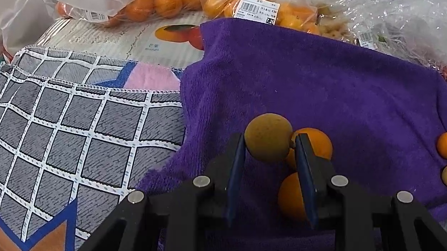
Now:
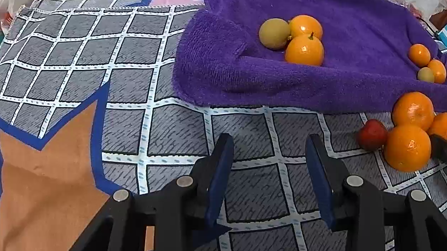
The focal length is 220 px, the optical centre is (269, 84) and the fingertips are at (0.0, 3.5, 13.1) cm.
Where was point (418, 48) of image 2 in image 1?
out of view
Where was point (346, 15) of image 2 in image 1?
[369, 93]
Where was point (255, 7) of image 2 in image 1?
[251, 103]
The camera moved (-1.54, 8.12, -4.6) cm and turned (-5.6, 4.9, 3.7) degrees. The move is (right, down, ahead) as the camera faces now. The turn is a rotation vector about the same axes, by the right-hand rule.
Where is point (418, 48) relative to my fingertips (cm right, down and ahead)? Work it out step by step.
Match in image 1: out of view, so can't triangulate
Depth: about 25.6 cm
Right of the camera: about 21.1 cm
Down from the camera: about -5.2 cm
From the fingertips = (right, down, depth) - fingertips = (21.1, -5.2, 25.6) - (0.0, 3.5, 13.1) = (21.1, -8.7, 12.5) cm
Would closing now pinch that exact spot? no
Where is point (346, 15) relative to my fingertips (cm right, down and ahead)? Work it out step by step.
Match in image 1: (369, 93)
Lens distortion: too large to triangulate
Depth: about 30.0 cm
Right of the camera: about 11.4 cm
Down from the camera: about -10.2 cm
From the fingertips = (right, down, depth) - fingertips = (11.4, -10.2, 30.0) - (0.0, 3.5, 13.1) = (11.4, -13.7, 16.9) cm
Would closing now pinch that exact spot? no
